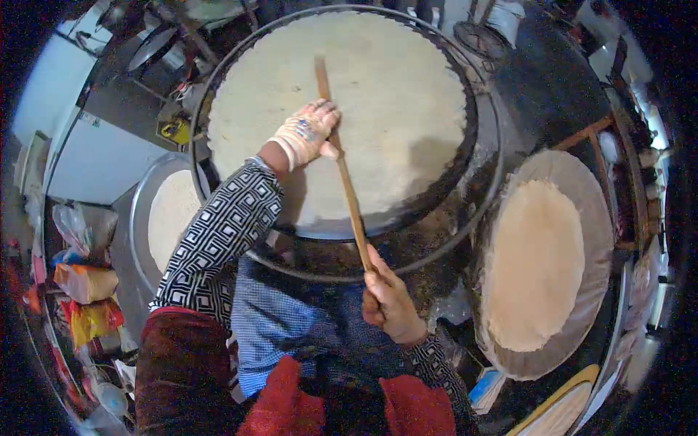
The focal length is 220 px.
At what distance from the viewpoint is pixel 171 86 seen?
0.796 m

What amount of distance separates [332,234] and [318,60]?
0.410 meters

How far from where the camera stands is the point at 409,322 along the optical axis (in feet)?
1.030

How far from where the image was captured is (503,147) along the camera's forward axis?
41.3 cm

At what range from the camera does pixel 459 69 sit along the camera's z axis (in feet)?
1.314

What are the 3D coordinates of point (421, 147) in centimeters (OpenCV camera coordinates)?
(15.3, -13.3, 40.1)

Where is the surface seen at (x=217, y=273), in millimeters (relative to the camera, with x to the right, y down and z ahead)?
(-144, 67, 223)

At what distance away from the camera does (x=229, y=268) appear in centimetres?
24.4

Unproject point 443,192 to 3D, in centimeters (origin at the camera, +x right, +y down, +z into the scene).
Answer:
(19.5, -4.6, 39.8)

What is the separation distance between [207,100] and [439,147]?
60.6 cm

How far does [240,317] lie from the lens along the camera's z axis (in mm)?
428

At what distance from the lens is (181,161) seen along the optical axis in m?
0.720

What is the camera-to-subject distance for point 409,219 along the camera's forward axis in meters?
0.396

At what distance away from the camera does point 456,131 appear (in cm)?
39.5
